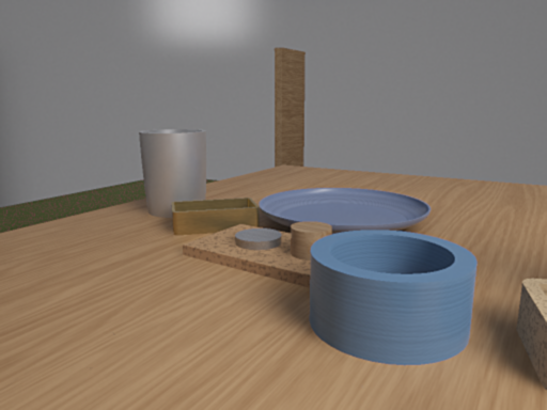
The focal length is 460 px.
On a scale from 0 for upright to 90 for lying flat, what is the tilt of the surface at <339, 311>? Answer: 0 deg
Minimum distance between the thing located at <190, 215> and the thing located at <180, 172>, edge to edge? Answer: 0.022 m
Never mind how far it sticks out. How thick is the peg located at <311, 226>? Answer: 0.035 m
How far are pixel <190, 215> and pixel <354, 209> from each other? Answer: 0.214 m
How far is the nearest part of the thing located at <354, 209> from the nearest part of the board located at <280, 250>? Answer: 0.014 m
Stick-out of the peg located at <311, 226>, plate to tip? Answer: 0.024 m
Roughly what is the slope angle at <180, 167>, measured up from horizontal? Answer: 88 deg
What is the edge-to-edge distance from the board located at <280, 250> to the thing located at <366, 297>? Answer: 0.020 m
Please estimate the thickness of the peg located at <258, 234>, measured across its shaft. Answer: 0.043 m
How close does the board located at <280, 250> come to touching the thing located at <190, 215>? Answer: 0.008 m
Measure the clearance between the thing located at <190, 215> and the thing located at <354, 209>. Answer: 0.004 m
